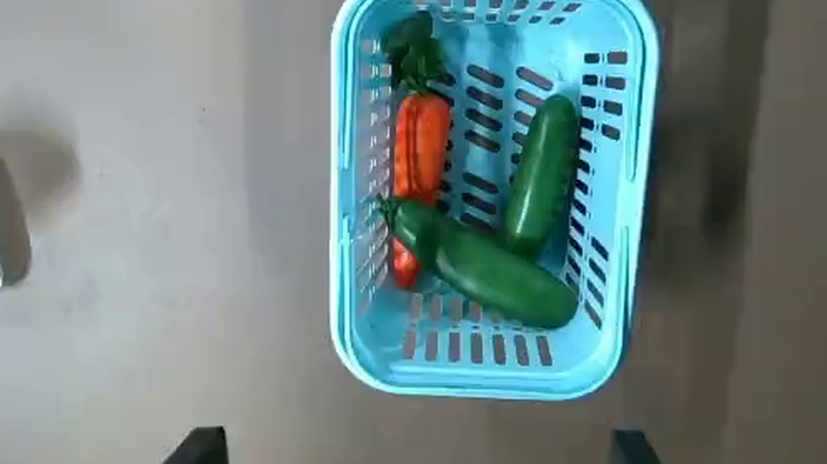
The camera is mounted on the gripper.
Operator: how far to strafe and how far to raise or lower to aim at the basket @ 524,39
[cm]
Robot: 6.2 cm to the right, 15.0 cm up
Operator: The basket @ 524,39: still ahead of the fingertips after they advance 95 cm in the direction they face? (yes/no)
Robot: No
